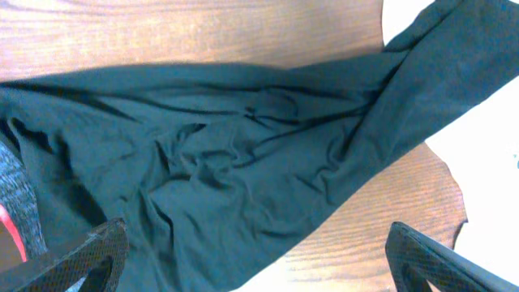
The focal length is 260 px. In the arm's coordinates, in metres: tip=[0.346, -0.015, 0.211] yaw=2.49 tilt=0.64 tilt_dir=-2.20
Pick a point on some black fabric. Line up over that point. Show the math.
Black fabric: at (220, 152)
Spot straight below the gripper: (261, 213)
Error right in the picture ≈ -0.050 m
Error up in the picture ≈ 0.072 m
Picture right, in the arm's axes = (cos(yaw), sin(yaw)) = (cos(2.49), sin(2.49)) = (-0.795, 0.606)
Picture up, in the arm's axes = (-sin(yaw), cos(yaw)) = (-0.606, -0.795)
Move = error right × picture right + error up × picture up = -0.050 × (-0.795, 0.606) + 0.072 × (-0.606, -0.795) = (-0.004, -0.088) m
Goal = tip + move = (0.346, -0.015) + (-0.004, -0.088) = (0.342, -0.103) m
Distance to move = √((-0.004)² + (-0.088)²) = 0.088 m
Lined up already (within 0.02 m)? 0.088 ≥ 0.02, so no
